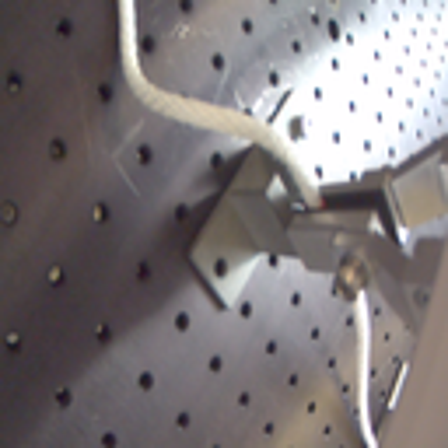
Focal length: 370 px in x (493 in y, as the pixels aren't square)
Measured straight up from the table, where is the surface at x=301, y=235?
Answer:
approximately 2 inches
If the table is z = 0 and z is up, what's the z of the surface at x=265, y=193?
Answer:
approximately 1 inch
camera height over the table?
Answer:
approximately 5 inches
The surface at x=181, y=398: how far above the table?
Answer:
approximately 0 inches
